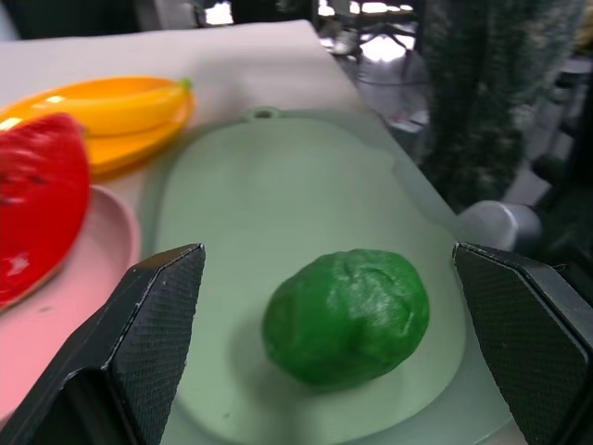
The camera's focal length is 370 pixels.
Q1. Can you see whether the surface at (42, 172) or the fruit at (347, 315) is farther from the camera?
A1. surface at (42, 172)

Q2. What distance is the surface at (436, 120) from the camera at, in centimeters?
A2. 92.7

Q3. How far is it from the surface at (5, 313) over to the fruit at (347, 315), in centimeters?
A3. 18.5

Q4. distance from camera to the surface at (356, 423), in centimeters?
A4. 14.4

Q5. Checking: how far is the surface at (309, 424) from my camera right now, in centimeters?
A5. 14.5

